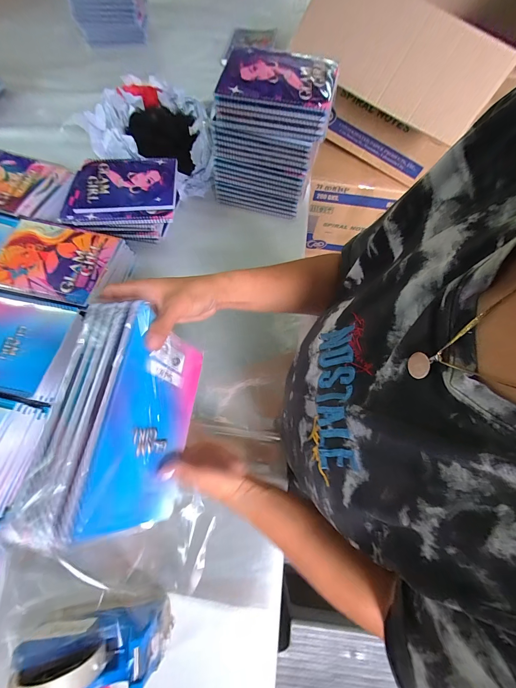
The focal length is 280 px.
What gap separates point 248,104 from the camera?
475 millimetres

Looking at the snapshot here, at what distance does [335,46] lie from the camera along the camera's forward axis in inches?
21.64

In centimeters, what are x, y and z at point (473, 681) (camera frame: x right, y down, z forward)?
(12.5, 19.7, 16.1)

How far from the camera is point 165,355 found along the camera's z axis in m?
0.31

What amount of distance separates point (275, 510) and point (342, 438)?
0.523 feet

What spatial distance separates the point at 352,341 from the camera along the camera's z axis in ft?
0.81

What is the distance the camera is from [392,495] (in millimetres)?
188

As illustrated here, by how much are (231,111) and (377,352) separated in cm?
51.8

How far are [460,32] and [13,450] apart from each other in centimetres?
104.7

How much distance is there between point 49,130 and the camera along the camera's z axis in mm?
785

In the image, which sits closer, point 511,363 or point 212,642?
point 511,363

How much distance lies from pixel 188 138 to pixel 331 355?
66.1cm

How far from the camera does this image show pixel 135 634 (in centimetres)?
33.5

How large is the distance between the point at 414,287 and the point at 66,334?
50.4cm

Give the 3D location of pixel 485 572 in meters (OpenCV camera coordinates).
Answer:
(0.119, 0.119, 0.144)

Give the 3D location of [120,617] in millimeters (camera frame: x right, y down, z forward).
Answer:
(-176, 350, 354)

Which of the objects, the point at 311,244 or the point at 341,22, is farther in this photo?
the point at 311,244

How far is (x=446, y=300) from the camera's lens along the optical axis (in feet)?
0.56

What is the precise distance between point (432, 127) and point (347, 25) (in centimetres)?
26.1

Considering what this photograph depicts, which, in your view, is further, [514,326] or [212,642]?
[212,642]

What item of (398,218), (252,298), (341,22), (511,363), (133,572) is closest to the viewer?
(511,363)

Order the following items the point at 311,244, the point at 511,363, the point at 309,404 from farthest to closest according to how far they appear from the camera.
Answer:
the point at 311,244, the point at 309,404, the point at 511,363

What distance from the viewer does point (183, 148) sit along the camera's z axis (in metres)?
0.64
